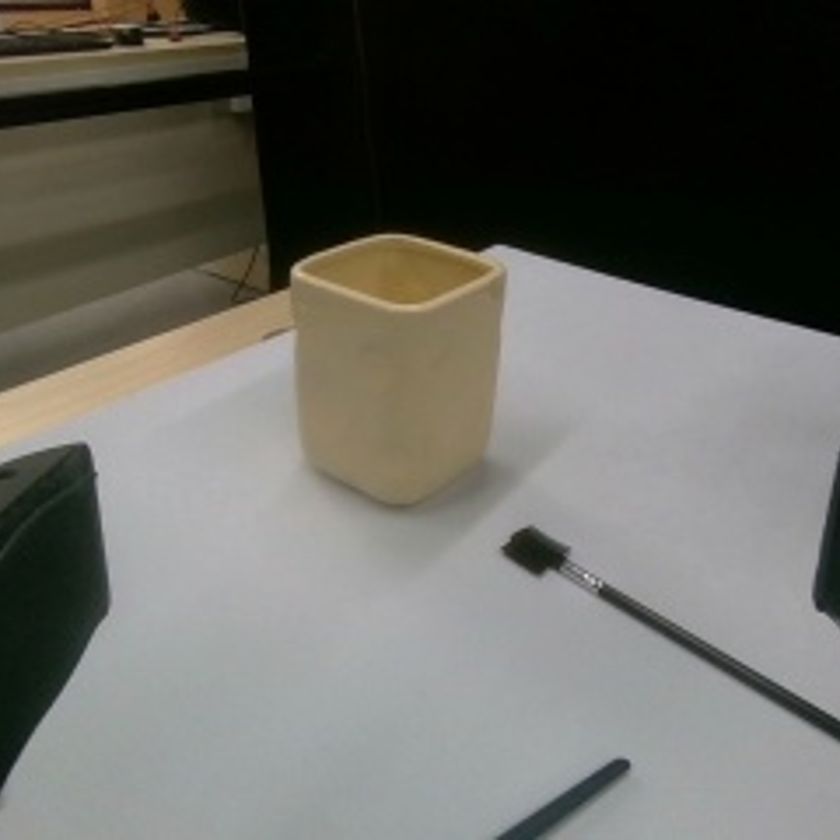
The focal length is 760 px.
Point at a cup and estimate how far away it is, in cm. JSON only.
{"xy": [397, 365], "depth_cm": 33.0}
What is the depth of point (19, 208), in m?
1.431
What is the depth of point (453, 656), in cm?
29.9
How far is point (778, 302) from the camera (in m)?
0.980
